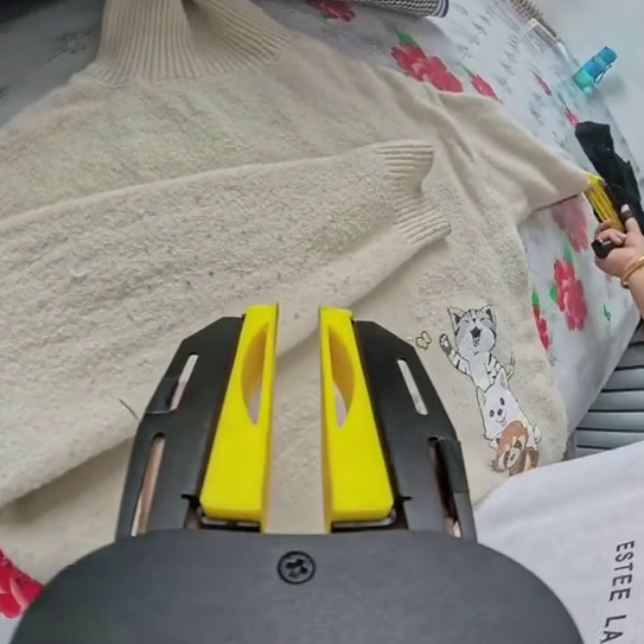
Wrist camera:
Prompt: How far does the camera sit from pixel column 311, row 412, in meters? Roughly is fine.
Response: Looks like 0.29 meters.

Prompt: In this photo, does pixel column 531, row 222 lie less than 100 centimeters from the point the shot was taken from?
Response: yep

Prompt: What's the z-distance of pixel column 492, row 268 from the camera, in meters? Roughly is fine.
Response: About 0.43 meters.

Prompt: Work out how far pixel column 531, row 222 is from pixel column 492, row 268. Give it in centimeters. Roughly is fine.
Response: 25 centimeters

